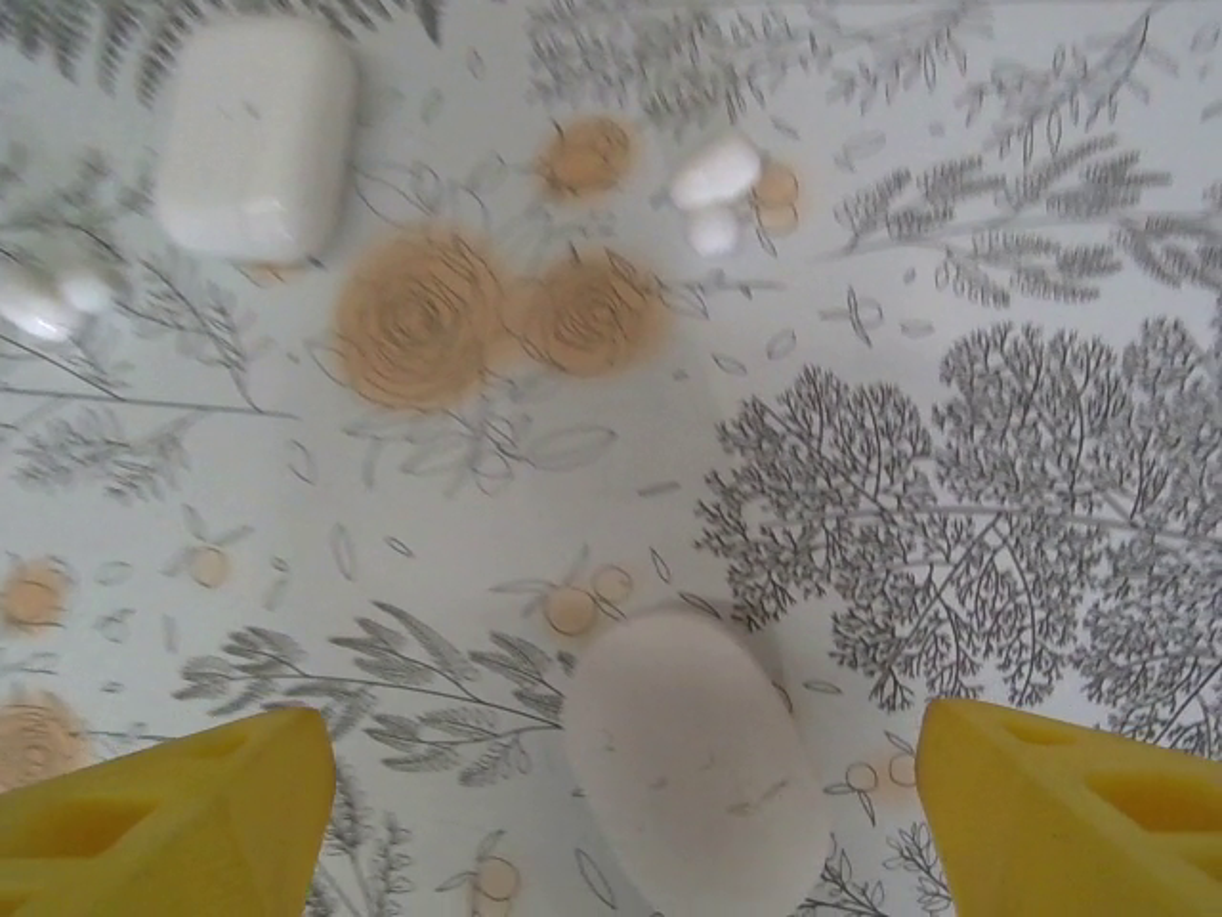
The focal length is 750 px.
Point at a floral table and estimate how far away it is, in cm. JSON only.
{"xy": [993, 478], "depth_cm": 15.8}
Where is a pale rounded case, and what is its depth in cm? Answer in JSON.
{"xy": [695, 765], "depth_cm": 13.6}
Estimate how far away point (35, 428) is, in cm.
19.0
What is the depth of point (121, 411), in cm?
18.7
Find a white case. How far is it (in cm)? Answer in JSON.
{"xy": [254, 138], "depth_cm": 16.8}
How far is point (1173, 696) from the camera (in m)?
0.15
